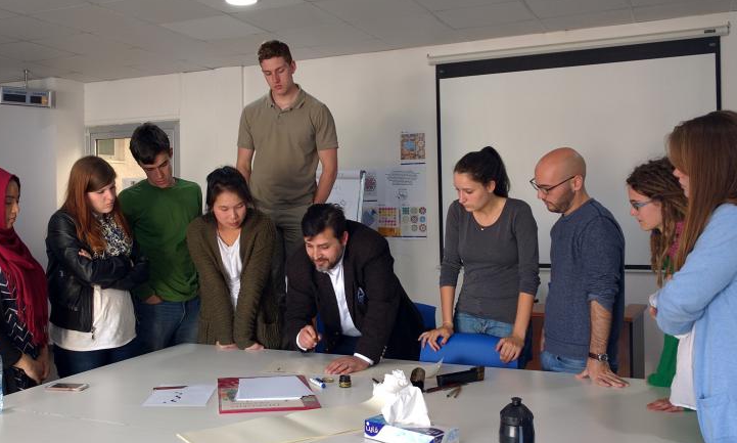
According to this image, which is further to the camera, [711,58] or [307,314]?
[711,58]

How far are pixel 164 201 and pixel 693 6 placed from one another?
3547 millimetres

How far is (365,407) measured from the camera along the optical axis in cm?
204

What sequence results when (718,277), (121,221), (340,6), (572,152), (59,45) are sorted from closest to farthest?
(718,277), (572,152), (121,221), (340,6), (59,45)

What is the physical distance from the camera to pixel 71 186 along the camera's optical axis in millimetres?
2883

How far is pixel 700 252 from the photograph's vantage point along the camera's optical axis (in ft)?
5.07

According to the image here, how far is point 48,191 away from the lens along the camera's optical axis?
672 cm

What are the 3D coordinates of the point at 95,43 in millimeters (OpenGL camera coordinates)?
(-2082, 1357, -5293)

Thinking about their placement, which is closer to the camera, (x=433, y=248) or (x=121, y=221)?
(x=121, y=221)

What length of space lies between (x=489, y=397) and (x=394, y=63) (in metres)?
3.95

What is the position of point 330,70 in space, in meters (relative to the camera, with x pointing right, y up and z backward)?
(-0.32, 1.28, -5.86)

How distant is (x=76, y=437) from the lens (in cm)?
184

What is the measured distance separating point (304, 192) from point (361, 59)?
252cm

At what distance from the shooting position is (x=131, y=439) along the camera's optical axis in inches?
71.5

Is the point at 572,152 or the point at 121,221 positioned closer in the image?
the point at 572,152

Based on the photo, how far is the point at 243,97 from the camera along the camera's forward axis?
20.3ft

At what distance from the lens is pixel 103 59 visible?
588cm

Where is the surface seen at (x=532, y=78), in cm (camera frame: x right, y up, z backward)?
(123, 108, -523)

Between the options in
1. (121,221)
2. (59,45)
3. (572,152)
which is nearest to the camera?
(572,152)

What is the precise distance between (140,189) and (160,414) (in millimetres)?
1542

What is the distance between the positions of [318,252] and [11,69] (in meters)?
4.92

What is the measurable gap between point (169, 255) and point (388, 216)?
2716 mm

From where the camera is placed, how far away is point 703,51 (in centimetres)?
473
